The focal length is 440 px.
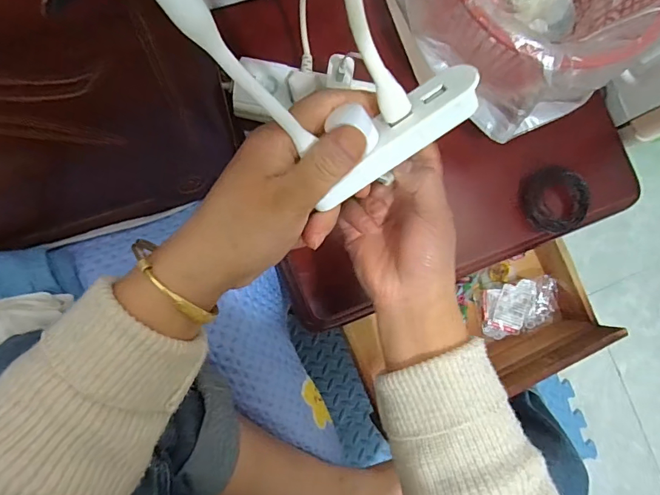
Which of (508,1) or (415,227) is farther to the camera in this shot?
(508,1)

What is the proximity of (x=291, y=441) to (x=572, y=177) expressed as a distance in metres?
0.431

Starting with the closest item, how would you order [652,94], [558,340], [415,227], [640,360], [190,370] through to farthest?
[190,370] → [415,227] → [652,94] → [558,340] → [640,360]

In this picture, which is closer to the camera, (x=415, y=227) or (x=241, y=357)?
(x=415, y=227)

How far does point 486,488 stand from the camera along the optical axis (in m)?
0.264

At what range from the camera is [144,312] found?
23.0cm

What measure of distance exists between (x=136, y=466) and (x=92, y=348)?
0.087 meters

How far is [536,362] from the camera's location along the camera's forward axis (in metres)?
0.625

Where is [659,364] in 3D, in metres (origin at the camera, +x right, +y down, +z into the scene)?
(0.788, 0.279, 1.050)

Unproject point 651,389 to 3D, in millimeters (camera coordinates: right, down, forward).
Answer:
(757, 335, 1035)

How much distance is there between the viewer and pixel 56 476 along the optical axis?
0.725 feet

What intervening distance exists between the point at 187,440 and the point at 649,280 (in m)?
1.174

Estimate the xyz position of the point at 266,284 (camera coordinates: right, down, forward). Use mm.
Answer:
(-72, 41, 497)

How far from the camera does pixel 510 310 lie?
684 mm

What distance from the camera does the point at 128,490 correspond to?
0.262 m

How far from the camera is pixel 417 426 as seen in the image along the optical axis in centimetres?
28.8

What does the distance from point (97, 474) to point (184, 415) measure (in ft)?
0.397

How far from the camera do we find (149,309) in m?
0.233

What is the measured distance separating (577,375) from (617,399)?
0.121m

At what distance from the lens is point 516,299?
68.4 cm

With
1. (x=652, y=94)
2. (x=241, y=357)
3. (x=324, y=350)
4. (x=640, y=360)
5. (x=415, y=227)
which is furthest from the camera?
(x=640, y=360)

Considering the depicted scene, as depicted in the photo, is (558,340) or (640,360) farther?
(640,360)

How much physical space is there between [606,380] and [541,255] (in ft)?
1.776
